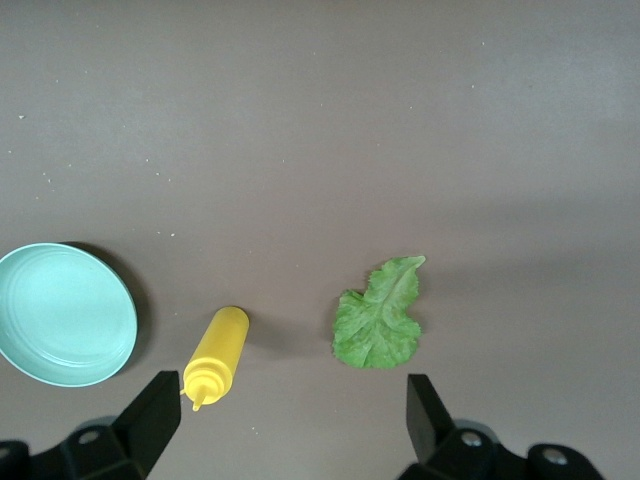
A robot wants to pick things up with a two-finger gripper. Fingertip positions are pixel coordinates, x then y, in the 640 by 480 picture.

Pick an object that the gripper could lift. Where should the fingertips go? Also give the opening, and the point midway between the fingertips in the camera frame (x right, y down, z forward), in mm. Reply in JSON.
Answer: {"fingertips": [[174, 368], [243, 378]], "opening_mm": 68, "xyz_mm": [-111, 129, 378]}

